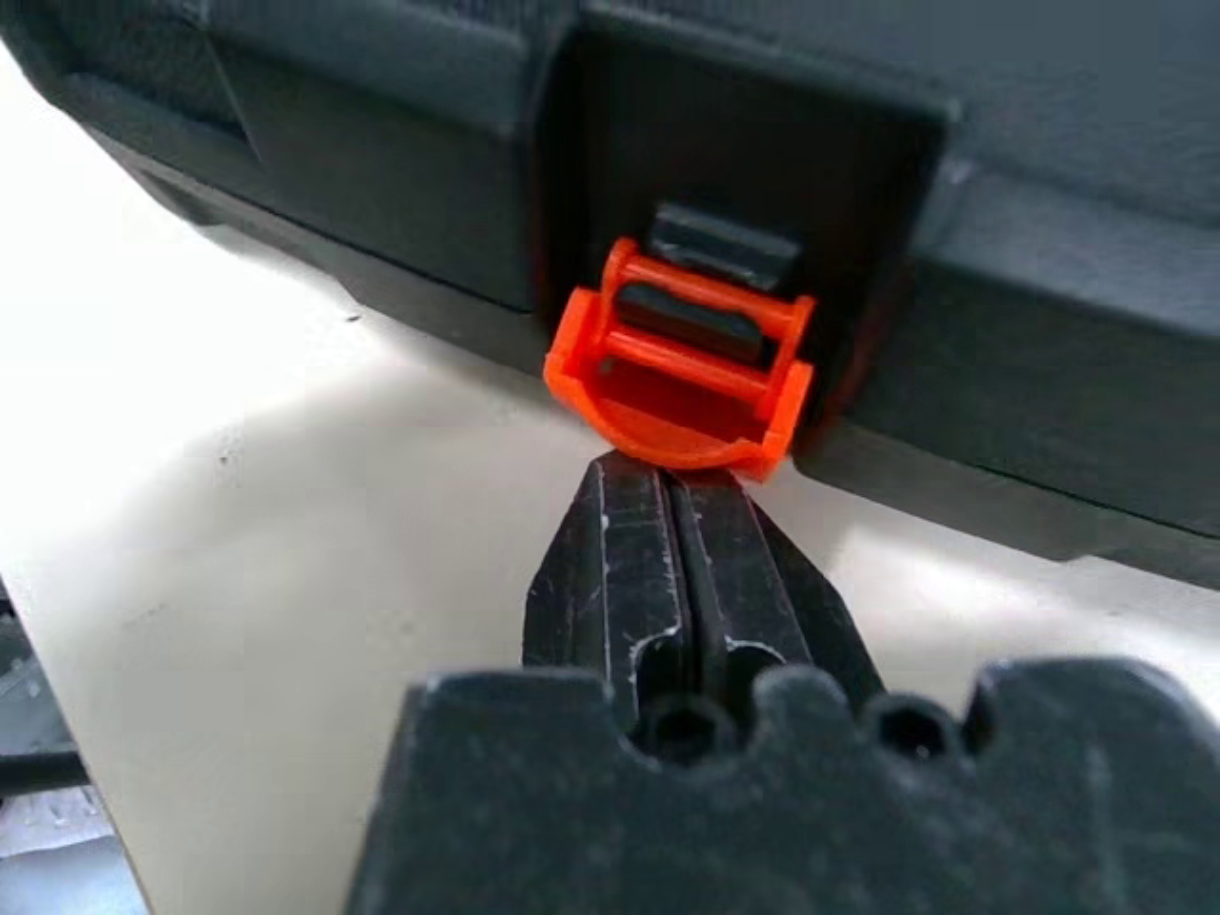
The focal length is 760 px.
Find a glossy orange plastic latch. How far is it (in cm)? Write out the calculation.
Pixel: (696, 427)
Edges: (561, 325), (802, 402)
Size in pixels = sqrt((802 - 561)^2 + (402 - 325)^2) = 253 px
Physical size ≈ 2.6 cm
Distance = focal length * physical size / size in pixels = 760 * 2.6 / 253 = 7.8 cm
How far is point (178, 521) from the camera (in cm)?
11.9
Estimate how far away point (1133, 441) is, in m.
0.067
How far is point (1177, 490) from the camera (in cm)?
7.1
